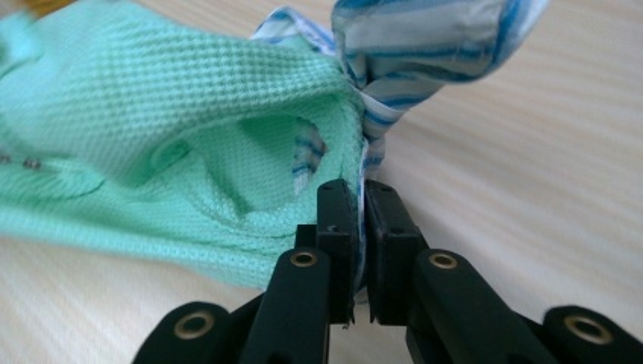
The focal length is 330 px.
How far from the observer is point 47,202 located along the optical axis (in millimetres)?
137

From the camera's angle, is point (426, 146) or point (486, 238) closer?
point (486, 238)

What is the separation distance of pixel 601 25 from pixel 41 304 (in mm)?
291

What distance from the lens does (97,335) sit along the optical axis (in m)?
0.12

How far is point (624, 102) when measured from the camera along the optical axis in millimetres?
147

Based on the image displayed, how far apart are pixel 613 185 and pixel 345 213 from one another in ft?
0.40

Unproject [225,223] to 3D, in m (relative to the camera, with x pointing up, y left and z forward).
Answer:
(-0.015, 0.034, 0.117)

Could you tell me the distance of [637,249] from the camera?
0.391 feet

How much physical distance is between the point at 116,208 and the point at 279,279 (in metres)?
0.10

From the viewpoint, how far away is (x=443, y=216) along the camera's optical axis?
13.4 centimetres

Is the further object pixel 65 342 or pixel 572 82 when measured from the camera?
pixel 572 82

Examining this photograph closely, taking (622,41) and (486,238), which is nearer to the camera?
(486,238)

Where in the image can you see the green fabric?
[167,106]

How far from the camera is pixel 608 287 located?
0.377 feet

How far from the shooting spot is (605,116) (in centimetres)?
14.5

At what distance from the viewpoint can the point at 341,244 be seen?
0.07 m

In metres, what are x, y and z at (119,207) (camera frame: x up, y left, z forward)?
(-0.010, 0.081, 0.132)

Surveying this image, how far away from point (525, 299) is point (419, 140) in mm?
75
